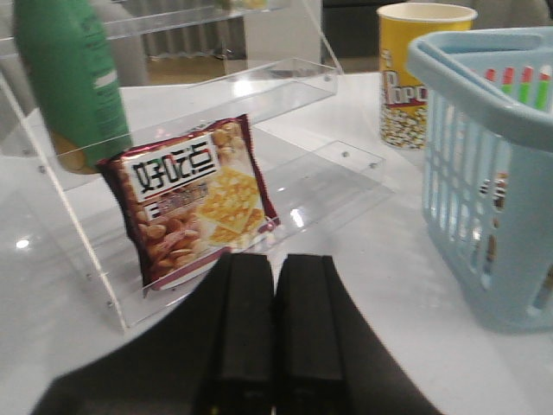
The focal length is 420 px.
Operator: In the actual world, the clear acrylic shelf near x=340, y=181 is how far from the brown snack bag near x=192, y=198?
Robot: 23.4 cm
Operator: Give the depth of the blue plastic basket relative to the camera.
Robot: 30.1 cm
